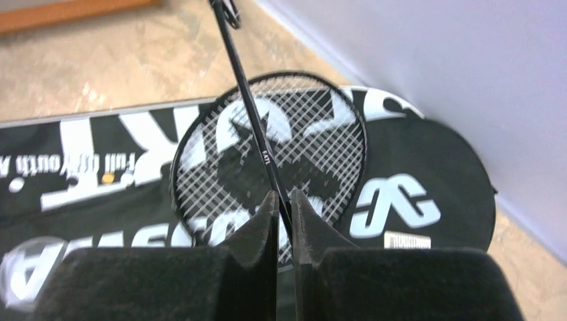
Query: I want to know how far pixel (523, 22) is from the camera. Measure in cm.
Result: 22.0cm.
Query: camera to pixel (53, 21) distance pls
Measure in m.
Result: 0.317m.
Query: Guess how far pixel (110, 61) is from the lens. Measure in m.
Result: 0.342m.
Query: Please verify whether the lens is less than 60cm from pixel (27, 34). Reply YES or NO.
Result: YES.
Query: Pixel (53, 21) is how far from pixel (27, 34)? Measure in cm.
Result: 4.3cm.
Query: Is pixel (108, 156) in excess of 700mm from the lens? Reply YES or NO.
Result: NO.
